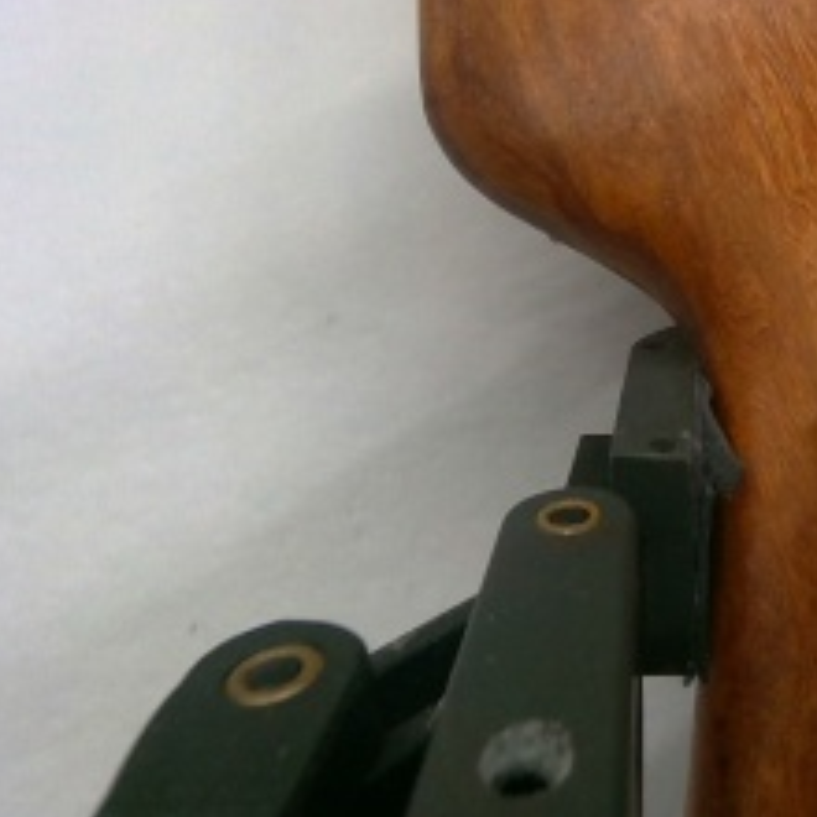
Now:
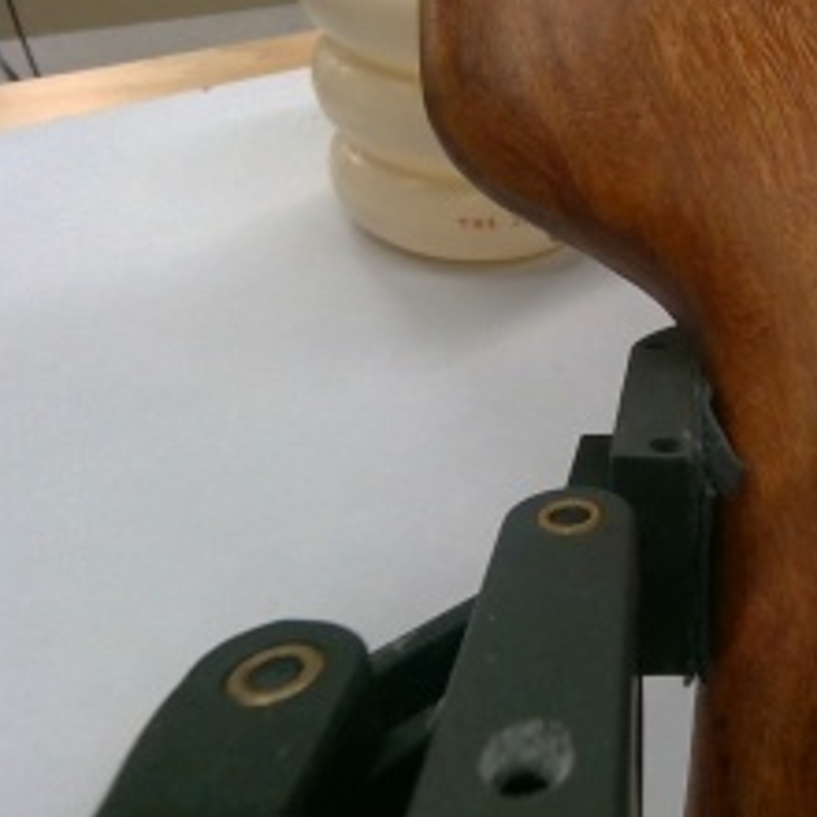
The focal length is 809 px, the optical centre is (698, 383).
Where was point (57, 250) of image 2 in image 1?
out of view
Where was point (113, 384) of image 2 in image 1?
out of view
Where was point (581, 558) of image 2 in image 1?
on the gripper
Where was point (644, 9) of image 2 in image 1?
moved
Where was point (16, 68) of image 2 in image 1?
out of view
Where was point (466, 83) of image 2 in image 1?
on the gripper
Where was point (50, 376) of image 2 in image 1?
out of view
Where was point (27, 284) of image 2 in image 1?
out of view
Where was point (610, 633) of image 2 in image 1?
on the gripper
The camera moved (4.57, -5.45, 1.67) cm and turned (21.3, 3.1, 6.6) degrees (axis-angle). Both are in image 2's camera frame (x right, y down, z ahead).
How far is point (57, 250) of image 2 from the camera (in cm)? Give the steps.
In image 1: out of view, so can't triangulate
Depth by eye ≈ 26.6 cm
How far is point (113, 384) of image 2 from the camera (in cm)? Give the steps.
In image 1: out of view, so can't triangulate
Depth by eye ≈ 22.4 cm
